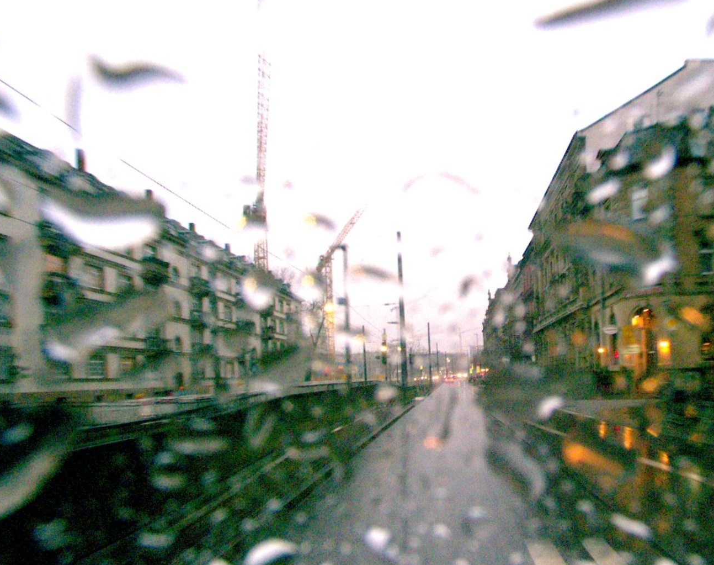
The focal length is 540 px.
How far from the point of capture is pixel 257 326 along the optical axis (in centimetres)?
7195

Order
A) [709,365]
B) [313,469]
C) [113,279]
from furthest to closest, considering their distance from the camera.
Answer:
[113,279]
[709,365]
[313,469]

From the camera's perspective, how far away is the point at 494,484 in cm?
679

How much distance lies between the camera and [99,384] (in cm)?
4092

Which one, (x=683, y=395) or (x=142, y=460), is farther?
(x=683, y=395)

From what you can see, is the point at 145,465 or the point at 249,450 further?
the point at 249,450

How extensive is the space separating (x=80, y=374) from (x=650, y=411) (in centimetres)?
3190

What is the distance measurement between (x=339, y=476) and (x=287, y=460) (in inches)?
32.1

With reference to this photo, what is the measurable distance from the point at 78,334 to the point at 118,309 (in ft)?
17.2

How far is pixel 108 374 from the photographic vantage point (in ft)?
138

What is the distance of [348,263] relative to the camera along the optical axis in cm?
1491

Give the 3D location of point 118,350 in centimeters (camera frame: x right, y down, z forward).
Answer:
(-1757, 538, 4364)

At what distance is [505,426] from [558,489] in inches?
1544

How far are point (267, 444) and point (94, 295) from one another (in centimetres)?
3862

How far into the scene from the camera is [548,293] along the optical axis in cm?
5596

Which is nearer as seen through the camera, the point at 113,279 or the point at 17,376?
the point at 17,376

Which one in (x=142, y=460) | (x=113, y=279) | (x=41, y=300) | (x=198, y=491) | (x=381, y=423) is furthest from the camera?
(x=113, y=279)

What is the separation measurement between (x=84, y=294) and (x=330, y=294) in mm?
31467

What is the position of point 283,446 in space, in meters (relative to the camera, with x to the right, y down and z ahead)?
(-1.12, 2.54, 8.39)

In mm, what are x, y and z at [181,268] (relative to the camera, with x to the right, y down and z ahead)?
(-15923, -954, 54667)

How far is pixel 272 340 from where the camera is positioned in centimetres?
7731

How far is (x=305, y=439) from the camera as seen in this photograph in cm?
924

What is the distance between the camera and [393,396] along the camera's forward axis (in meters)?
22.7
